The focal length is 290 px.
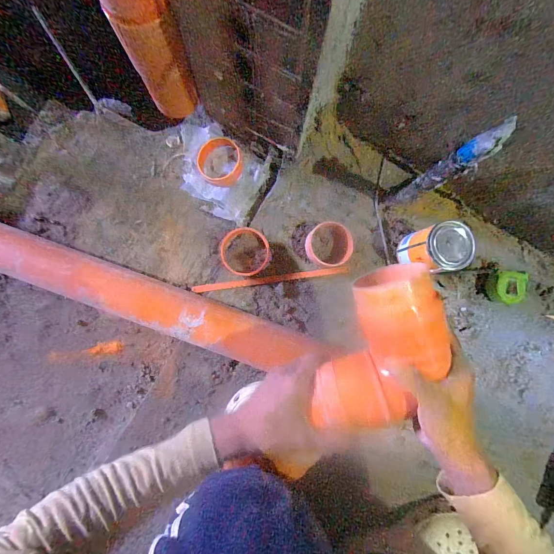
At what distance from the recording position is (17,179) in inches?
21.98

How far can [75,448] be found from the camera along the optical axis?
0.55m

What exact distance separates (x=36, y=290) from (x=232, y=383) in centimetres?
41.5

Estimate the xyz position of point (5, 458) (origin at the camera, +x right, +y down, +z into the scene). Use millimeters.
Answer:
(-522, 347, 550)

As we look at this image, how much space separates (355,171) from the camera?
577 mm

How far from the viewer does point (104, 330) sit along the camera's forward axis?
56.0 cm

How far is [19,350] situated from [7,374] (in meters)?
0.05

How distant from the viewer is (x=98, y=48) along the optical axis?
62.9cm

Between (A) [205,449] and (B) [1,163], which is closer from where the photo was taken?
(A) [205,449]

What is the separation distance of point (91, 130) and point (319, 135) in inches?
18.00

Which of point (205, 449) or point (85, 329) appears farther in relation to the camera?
point (85, 329)

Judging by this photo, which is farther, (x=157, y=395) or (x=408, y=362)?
(x=157, y=395)

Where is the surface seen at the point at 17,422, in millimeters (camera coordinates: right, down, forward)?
(-502, 281, 553)

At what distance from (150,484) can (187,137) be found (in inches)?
22.81

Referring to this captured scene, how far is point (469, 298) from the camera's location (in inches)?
21.96

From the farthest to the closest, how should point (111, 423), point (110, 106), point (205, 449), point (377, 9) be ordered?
point (110, 106) → point (111, 423) → point (377, 9) → point (205, 449)

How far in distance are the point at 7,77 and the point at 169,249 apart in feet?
1.55

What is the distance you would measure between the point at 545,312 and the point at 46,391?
988 mm

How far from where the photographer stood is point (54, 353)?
55.3 cm

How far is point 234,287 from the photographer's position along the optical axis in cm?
54.7

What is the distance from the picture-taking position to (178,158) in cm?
58.4

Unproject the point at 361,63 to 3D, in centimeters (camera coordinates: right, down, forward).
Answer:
(14.6, -37.2, 50.0)

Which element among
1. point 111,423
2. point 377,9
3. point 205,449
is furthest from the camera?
point 111,423
